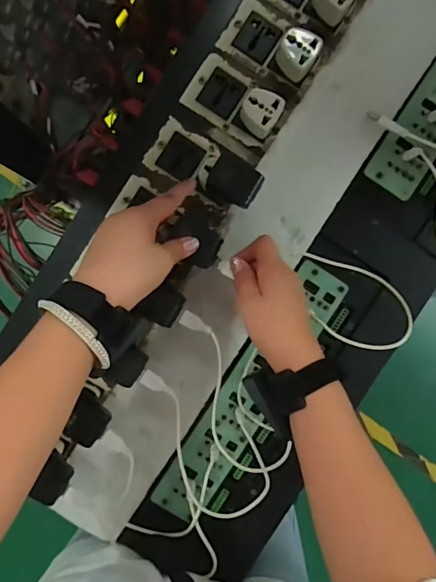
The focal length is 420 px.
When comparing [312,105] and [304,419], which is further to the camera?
[312,105]

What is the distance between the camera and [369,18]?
445 mm

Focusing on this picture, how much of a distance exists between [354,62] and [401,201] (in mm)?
157

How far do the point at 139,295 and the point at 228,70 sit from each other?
0.901 ft

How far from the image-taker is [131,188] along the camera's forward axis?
1.484ft

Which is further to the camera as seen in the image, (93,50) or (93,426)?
(93,50)

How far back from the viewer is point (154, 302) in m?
0.410

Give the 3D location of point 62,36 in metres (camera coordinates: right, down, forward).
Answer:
(-0.178, -0.290, 0.476)

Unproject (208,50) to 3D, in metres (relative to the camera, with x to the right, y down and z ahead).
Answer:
(-0.010, -0.257, 0.446)

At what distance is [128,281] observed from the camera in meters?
0.326

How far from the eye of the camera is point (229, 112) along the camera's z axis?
44.8cm

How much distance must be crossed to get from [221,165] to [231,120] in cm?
8.7

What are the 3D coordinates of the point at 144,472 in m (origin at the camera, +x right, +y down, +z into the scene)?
(-0.083, 0.203, 0.466)

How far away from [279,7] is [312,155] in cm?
16.1

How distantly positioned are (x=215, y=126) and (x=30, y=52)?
223 millimetres

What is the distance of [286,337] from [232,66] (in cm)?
29.7

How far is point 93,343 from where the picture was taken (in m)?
0.303

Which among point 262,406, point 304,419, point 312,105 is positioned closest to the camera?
point 304,419

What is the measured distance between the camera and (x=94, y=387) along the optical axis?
456 millimetres

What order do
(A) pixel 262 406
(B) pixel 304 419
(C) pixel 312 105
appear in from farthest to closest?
(C) pixel 312 105 > (A) pixel 262 406 > (B) pixel 304 419

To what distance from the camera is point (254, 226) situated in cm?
45.0

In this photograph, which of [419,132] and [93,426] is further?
[419,132]

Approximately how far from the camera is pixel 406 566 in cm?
31.8
